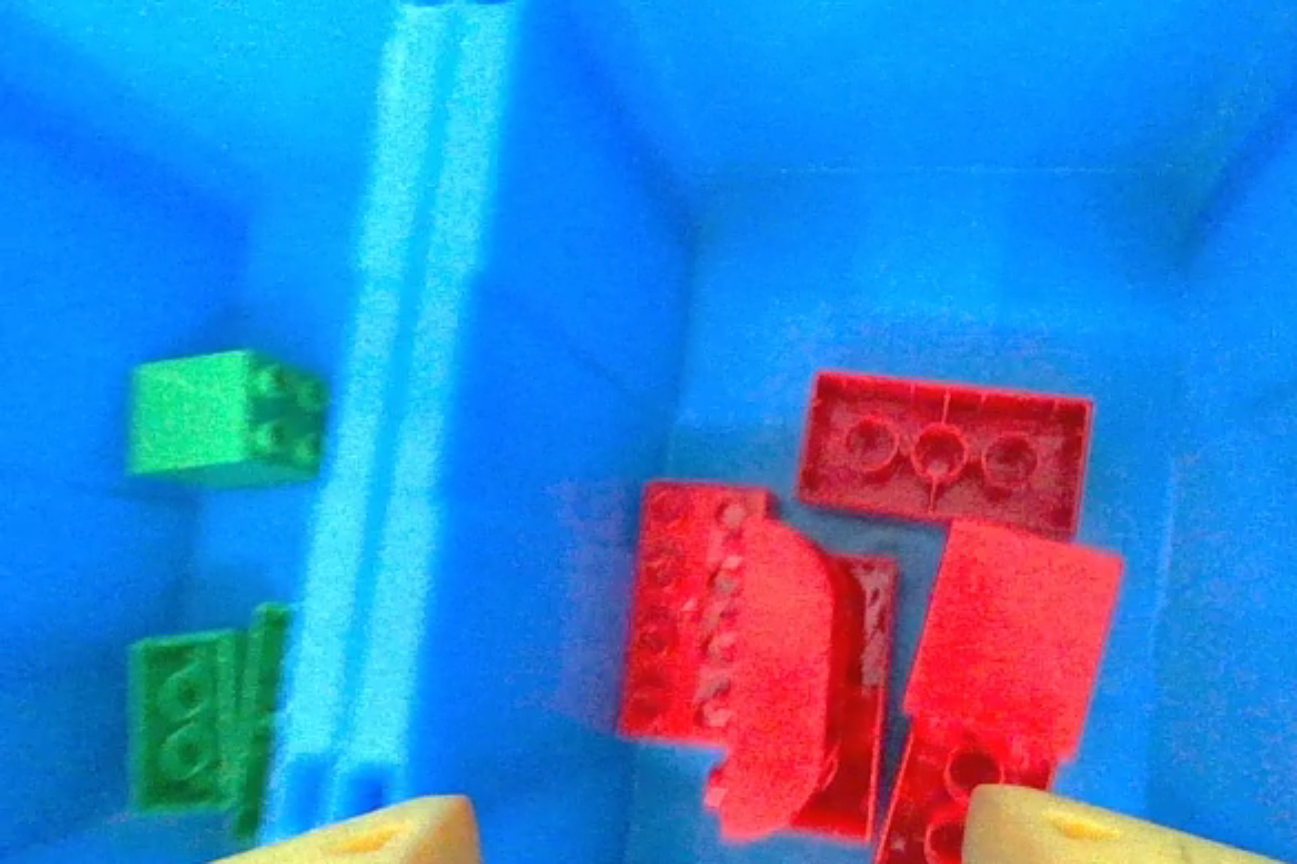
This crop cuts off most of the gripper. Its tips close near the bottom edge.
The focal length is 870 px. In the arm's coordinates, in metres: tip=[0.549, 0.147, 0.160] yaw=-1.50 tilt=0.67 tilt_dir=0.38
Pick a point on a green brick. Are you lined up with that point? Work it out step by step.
Green brick: pixel (225, 416)
Spot straight below the gripper: (812, 761)
Offset right in the image ≈ -0.162 m
Offset up in the image ≈ 0.089 m
Image right, in the arm's axes = (cos(yaw), sin(yaw)) = (cos(-1.50), sin(-1.50)) = (0.071, -0.997)
Image up, in the arm's axes = (-sin(yaw), cos(yaw)) = (0.997, 0.071)
Move = offset right * image right + offset up * image up = -0.162 * (0.071, -0.997) + 0.089 * (0.997, 0.071) = (0.077, 0.168) m
Goal = tip + move = (0.549, 0.147) + (0.077, 0.168) = (0.626, 0.315) m
Length of the move = sqrt(0.077^2 + 0.168^2) = 0.185 m
Lined up (within 0.02 m)? 0.185 >= 0.02, so no
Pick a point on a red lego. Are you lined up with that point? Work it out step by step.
Red lego: pixel (896, 447)
Spot straight below the gripper: (812, 761)
Offset right in the image ≈ 0.018 m
Offset up in the image ≈ 0.069 m
Image right, in the arm's axes = (cos(yaw), sin(yaw)) = (cos(-1.50), sin(-1.50)) = (0.071, -0.997)
Image up, in the arm's axes = (-sin(yaw), cos(yaw)) = (0.997, 0.071)
Move = offset right * image right + offset up * image up = 0.018 * (0.071, -0.997) + 0.069 * (0.997, 0.071) = (0.070, -0.013) m
Goal = tip + move = (0.549, 0.147) + (0.070, -0.013) = (0.619, 0.134) m
Length of the move = sqrt(0.070^2 + (-0.013)^2) = 0.071 m
Lined up (within 0.02 m)? 0.071 >= 0.02, so no
